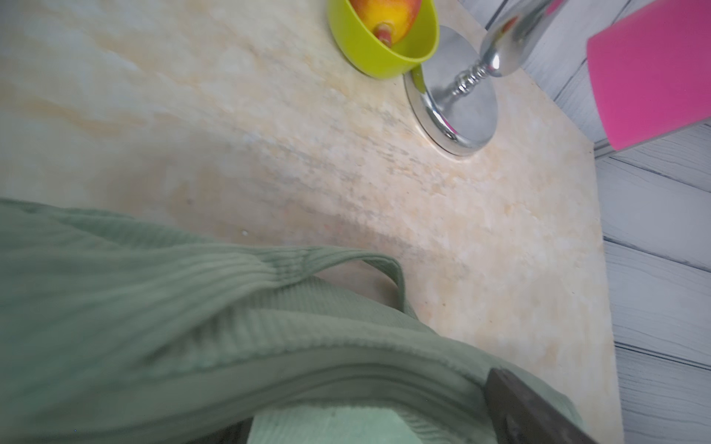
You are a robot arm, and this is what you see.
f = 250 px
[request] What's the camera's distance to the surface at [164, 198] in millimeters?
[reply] About 150 millimeters.
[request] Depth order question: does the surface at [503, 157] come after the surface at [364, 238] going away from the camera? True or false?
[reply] True.
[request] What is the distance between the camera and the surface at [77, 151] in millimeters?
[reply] About 134 millimeters.
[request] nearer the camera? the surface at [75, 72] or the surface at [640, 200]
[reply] The surface at [75, 72].
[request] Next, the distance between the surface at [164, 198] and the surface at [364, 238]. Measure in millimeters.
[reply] About 144 millimeters.
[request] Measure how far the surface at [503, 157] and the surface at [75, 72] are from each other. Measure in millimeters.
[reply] About 441 millimeters.
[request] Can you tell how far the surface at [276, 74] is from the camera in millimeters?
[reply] About 201 millimeters.
